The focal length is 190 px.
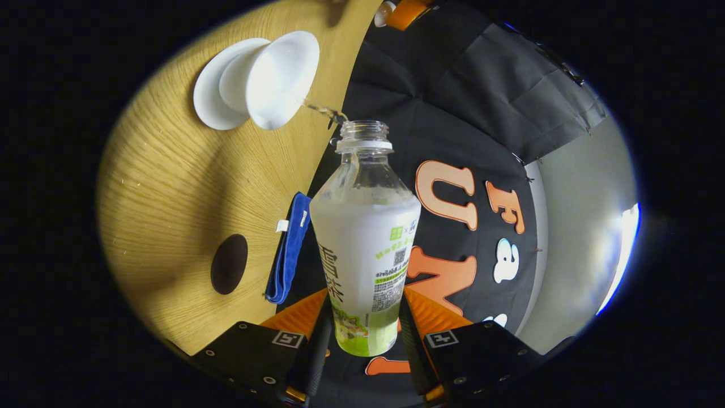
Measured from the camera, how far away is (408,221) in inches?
3.03

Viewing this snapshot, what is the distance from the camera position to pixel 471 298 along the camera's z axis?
0.529m

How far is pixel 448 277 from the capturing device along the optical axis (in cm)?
53.5

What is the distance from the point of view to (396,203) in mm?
74

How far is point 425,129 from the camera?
615 mm

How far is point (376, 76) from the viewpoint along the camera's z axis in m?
0.569

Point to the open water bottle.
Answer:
(365, 238)

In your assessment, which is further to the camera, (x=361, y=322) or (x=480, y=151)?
(x=480, y=151)

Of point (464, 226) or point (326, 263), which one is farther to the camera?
point (464, 226)

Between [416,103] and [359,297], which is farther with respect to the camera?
[416,103]

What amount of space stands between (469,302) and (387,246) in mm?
718

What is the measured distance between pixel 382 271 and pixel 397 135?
25.25 inches

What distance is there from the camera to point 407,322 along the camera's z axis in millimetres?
86

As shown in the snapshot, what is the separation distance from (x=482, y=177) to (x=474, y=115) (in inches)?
13.94

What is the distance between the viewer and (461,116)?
0.664 meters

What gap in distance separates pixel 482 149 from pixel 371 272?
2.842 feet

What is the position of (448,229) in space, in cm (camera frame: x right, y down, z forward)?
(29.4, 8.1, 57.2)

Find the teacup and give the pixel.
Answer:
[272, 76]

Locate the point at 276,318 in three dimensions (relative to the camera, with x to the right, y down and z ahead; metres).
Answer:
(-0.051, 0.073, 0.079)
